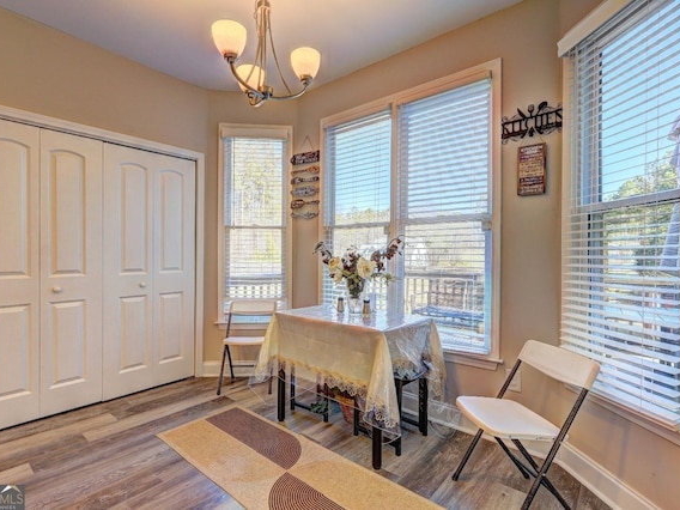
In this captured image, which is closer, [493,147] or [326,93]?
[493,147]

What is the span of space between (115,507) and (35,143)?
239 cm

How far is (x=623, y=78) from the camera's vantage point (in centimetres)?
180

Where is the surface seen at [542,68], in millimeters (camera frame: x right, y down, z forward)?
(1255, -1154, 2219)

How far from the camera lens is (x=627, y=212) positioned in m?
1.79

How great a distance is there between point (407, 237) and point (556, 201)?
1024 millimetres

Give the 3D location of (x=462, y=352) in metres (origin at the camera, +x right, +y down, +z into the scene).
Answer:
(0.86, 0.69, 2.50)

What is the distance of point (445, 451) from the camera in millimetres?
2212

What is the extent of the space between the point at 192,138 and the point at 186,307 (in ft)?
5.32

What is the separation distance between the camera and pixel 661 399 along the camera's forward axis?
1.55 metres

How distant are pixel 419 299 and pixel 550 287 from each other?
88cm

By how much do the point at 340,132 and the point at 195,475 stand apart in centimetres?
281

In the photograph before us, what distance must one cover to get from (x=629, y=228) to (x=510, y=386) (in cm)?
118

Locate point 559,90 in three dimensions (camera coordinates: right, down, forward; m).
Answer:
(1.31, -0.98, 2.14)

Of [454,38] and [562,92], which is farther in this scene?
[454,38]

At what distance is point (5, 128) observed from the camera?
2.30 metres

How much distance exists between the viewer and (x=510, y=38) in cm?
233

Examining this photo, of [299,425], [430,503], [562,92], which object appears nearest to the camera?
[430,503]

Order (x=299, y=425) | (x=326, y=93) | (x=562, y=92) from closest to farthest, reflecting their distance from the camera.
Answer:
(x=562, y=92) → (x=299, y=425) → (x=326, y=93)

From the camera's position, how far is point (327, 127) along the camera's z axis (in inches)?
130

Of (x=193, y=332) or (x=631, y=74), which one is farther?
(x=193, y=332)

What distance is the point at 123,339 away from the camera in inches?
116

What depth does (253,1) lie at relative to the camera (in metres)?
2.23
